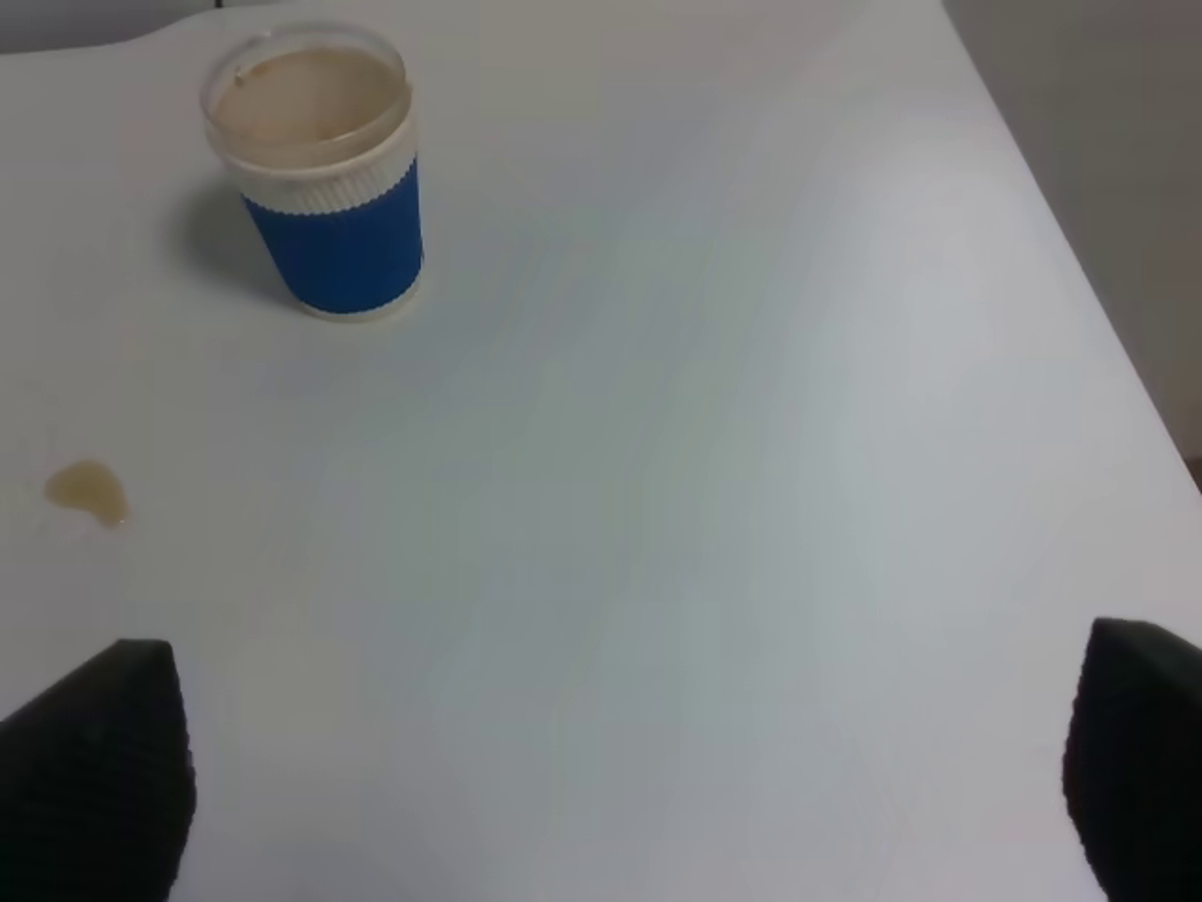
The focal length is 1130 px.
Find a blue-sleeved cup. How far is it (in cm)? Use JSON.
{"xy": [307, 104], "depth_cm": 43.8}
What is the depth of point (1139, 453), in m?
0.41
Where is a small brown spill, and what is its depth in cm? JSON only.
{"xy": [85, 487], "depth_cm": 41.2}
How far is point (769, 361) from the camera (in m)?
0.44
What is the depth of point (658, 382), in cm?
43.9
